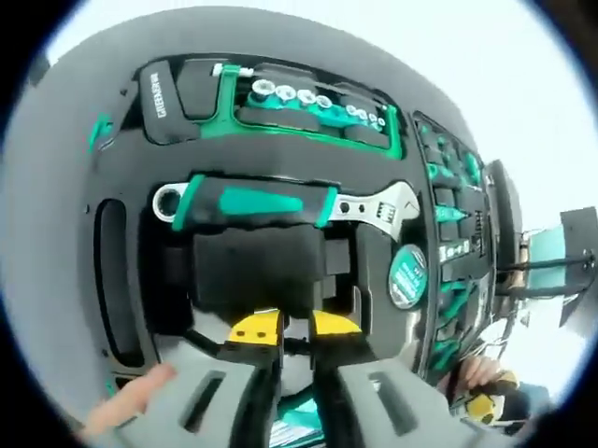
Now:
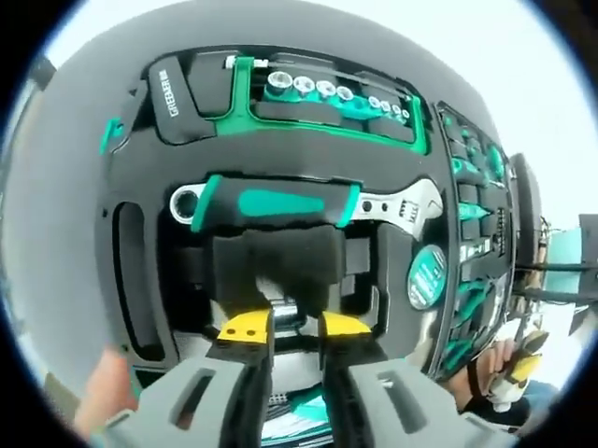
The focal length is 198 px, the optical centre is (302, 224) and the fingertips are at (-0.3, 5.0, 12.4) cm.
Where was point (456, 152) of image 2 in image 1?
[431, 158]
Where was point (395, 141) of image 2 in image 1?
[371, 147]
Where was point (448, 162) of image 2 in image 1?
[424, 167]
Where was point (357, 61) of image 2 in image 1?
[336, 72]
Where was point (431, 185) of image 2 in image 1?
[407, 188]
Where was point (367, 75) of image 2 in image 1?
[346, 85]
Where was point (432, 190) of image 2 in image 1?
[408, 193]
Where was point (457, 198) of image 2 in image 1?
[433, 201]
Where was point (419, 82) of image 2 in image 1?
[395, 93]
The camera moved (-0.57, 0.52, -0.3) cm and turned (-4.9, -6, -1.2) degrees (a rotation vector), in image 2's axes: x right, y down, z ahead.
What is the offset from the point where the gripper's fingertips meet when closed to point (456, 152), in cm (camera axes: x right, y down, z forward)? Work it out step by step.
Match in image 1: (431, 158)
Lens distortion: too large to triangulate
Estimated depth ≈ 16.3 cm
Right of the camera ≈ 17.4 cm
Down from the camera ≈ -8.1 cm
Offset = (right, down, depth) - fingertips = (17.4, -8.1, 16.3) - (-0.3, 5.0, 12.4) = (17.7, -13.1, 3.9) cm
Is that point where the fingertips would close? no
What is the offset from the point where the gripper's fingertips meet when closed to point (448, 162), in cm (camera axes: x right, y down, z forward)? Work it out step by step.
Match in image 1: (424, 167)
Lens distortion: too large to triangulate
Estimated depth ≈ 15.0 cm
Right of the camera ≈ 14.5 cm
Down from the camera ≈ -6.1 cm
Offset = (right, down, depth) - fingertips = (14.5, -6.1, 15.0) - (-0.3, 5.0, 12.4) = (14.8, -11.1, 2.6) cm
Is that point where the fingertips would close? no
